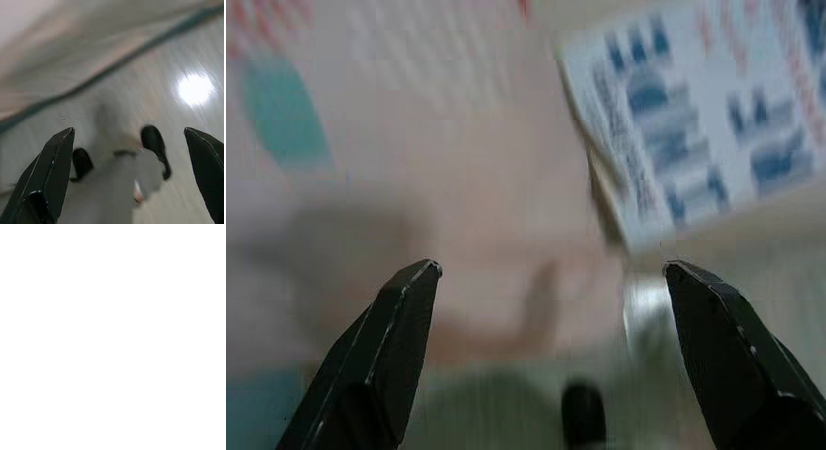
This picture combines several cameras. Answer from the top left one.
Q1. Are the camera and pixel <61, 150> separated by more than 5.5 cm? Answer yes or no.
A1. Yes

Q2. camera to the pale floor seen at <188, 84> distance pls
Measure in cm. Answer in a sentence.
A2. Looking through the camera, the pale floor seen at <188, 84> is about 59 cm away.

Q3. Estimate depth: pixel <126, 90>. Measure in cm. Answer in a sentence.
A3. Pixel <126, 90> appears at a camera distance of 63 cm.

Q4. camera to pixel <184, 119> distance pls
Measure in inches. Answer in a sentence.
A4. From the viewpoint of this photo, pixel <184, 119> is 24 in away.

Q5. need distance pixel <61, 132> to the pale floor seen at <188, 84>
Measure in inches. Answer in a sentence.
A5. Pixel <61, 132> and the pale floor seen at <188, 84> sit about 22 in from each other.

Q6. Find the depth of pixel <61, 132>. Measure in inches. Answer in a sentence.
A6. From the lens, pixel <61, 132> is about 4 in away.

